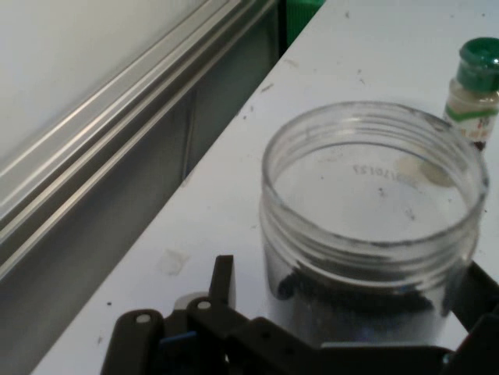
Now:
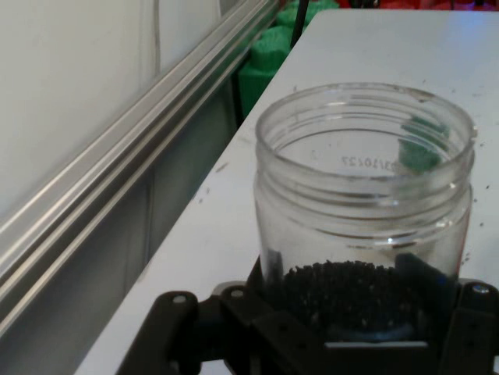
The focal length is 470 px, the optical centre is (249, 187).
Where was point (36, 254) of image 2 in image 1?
[85, 156]
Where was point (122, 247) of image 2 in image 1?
[160, 165]
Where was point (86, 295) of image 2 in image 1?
[125, 206]
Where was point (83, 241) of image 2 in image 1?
[128, 151]
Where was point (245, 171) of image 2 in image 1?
[290, 92]
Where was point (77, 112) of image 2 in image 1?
[125, 24]
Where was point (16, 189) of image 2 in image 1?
[66, 94]
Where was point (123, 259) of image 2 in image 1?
[161, 177]
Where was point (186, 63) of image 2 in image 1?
out of view
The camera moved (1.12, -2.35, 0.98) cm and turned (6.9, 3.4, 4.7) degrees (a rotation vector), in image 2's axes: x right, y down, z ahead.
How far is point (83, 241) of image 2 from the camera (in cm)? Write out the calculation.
Same point in image 1: (128, 151)
Lens distortion: small
Without the rotation = (128, 151) rotated by (-6.9, -3.4, -4.7) degrees = (98, 219)
Shift in y = 219 − 241 = -22 px
Pixels from centre = 219 − 187 = 32 px
Depth = (focal length × move down − pixels from centre × move ahead) / shift = (470 × (-2.35) − 32 × 0.98) / (-22) = (-1104.5 − 31.36) / (-22) = -1135.86 / (-22) = 51.6 cm
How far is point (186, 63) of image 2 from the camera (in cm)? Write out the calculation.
Same point in image 1: out of view, so can't triangulate
Depth by eye ≈ 73.5 cm
